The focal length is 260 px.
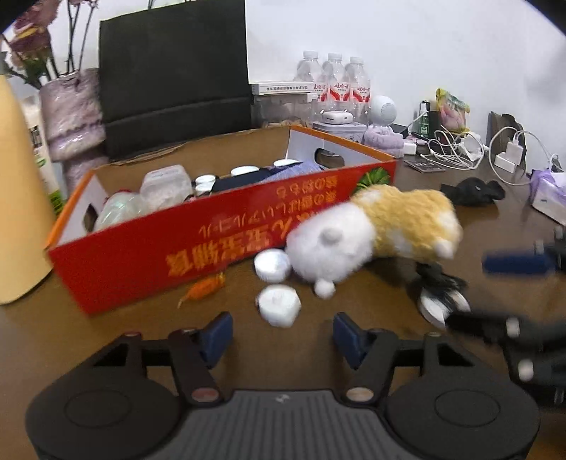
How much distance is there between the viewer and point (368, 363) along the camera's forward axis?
0.074 m

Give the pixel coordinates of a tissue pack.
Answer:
[548,198]

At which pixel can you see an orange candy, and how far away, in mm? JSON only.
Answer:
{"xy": [203, 288], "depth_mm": 190}

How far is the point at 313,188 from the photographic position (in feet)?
0.692

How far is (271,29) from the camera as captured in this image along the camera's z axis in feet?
1.296

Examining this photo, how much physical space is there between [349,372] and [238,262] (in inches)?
5.12

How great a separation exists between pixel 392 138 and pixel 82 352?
1.887 ft

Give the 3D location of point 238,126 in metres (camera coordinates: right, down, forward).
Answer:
(-0.075, -0.215, 0.402)

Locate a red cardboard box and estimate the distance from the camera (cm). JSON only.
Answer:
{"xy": [212, 241], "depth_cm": 19.4}

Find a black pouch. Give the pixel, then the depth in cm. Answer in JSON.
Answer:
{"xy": [474, 191], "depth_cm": 29.5}

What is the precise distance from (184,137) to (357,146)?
275 millimetres

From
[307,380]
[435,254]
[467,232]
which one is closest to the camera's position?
[307,380]

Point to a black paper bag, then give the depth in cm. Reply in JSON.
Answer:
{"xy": [173, 71], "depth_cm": 31.2}

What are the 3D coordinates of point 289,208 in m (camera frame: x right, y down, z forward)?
(0.006, -0.038, 0.211)

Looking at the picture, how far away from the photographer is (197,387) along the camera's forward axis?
0.203 feet

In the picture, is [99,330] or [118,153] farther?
[118,153]

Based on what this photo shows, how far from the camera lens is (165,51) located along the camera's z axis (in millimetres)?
287

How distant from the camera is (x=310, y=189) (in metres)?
0.210

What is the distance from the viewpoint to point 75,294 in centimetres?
15.7

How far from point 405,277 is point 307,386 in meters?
0.125

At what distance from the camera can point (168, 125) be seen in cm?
36.0

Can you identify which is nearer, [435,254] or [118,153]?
[435,254]
